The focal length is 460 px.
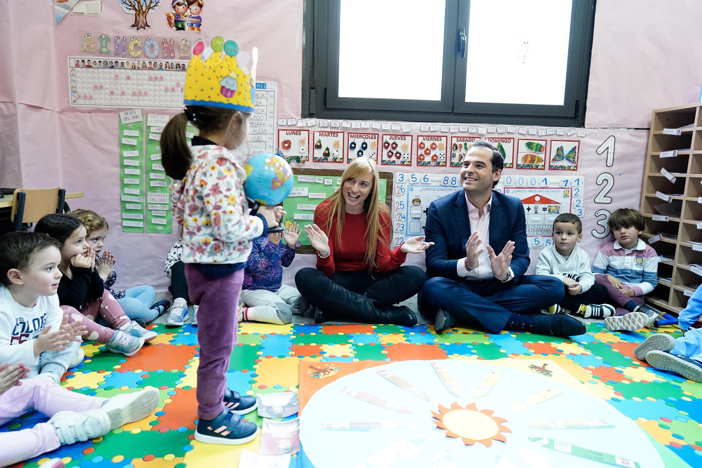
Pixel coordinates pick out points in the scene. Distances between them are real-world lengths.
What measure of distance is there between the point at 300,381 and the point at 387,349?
0.57m

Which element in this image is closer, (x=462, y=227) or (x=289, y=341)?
(x=289, y=341)

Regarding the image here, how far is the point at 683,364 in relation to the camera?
204 cm

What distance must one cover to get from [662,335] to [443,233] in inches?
49.2

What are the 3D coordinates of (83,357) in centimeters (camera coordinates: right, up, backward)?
(-119, -55, -204)

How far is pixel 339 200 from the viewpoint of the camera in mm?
2809

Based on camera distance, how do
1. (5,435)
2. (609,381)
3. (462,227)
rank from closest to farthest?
(5,435) < (609,381) < (462,227)

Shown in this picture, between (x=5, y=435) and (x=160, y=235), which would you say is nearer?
(x=5, y=435)

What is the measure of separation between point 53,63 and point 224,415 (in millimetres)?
2733

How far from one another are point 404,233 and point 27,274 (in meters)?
2.29

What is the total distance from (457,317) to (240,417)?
1.47m

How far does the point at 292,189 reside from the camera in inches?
127

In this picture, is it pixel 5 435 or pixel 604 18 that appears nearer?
pixel 5 435

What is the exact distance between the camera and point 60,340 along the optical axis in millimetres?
1620

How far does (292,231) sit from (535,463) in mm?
1928

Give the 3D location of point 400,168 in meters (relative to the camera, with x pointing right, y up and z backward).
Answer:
(0.35, 0.46, -3.28)

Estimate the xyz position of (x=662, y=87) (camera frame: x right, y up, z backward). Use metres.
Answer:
(2.26, 1.07, -3.35)

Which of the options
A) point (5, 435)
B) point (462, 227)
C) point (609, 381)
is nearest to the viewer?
point (5, 435)

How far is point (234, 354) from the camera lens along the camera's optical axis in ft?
7.06

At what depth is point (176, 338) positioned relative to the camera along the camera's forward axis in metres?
2.37

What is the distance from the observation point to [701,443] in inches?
61.1

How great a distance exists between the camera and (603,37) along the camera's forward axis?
3.27 m

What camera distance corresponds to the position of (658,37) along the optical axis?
3289 mm
